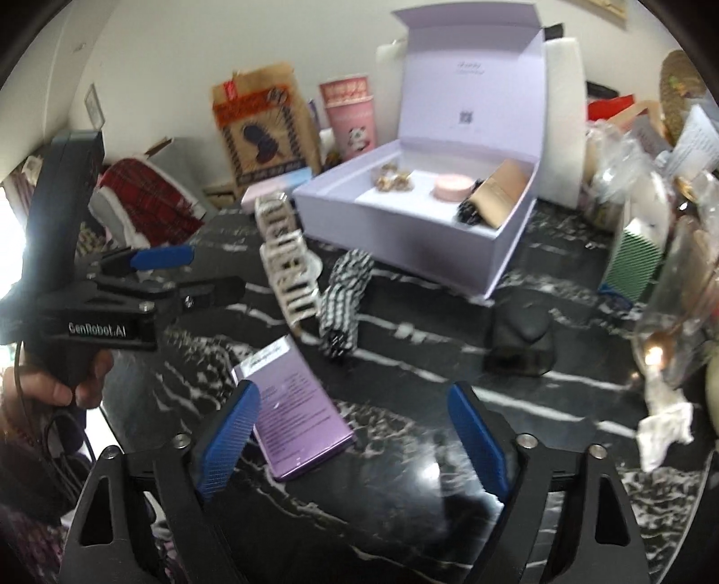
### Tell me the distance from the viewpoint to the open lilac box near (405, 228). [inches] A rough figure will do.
9 in

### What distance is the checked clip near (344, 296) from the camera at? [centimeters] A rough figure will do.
20 cm

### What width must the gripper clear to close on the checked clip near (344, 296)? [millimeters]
29 mm

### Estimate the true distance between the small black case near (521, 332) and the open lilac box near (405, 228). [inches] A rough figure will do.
5 in

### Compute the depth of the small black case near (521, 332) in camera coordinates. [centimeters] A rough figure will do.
14 cm

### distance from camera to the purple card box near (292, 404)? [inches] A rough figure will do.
6 in

